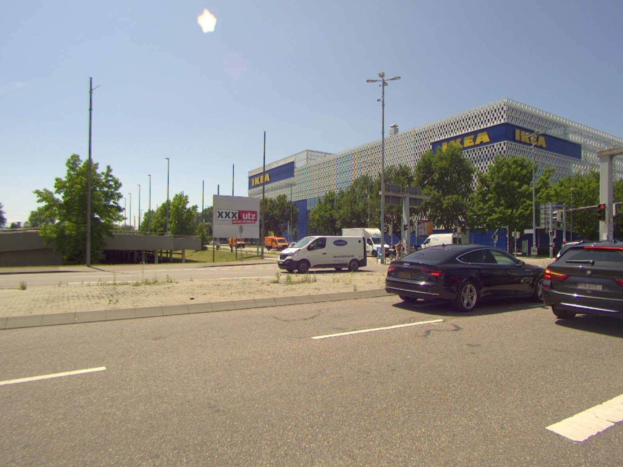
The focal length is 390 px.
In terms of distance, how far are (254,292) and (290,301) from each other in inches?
34.1

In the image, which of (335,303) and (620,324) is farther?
(335,303)

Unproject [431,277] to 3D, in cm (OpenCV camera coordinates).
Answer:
(244, 87, 801)

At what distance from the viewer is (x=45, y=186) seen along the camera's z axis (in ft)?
87.1

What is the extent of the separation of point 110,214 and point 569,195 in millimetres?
72818

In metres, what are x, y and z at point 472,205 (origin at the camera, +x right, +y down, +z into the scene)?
(26.50, -4.48, 65.09)

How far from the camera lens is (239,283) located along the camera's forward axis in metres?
10.9

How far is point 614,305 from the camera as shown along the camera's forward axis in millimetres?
5937

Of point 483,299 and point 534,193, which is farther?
point 534,193

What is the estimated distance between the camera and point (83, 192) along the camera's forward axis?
26859mm

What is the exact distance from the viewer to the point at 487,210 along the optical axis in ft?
208

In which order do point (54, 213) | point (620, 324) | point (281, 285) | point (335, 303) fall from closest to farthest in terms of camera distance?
point (620, 324), point (335, 303), point (281, 285), point (54, 213)

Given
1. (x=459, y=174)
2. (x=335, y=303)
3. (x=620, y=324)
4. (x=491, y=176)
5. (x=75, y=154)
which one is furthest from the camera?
(x=459, y=174)

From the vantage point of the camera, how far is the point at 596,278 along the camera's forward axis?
21.2 feet

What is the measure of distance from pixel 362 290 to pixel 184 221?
67669 millimetres

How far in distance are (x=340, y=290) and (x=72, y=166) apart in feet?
86.0

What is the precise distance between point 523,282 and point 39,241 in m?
32.9

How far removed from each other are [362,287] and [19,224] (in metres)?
29.4

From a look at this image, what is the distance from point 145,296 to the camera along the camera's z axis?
8.17 meters

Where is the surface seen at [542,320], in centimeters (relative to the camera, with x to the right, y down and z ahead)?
(418, 151, 721)

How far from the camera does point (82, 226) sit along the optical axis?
1006 inches

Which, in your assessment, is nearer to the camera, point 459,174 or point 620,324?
point 620,324

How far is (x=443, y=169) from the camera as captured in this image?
7007 centimetres
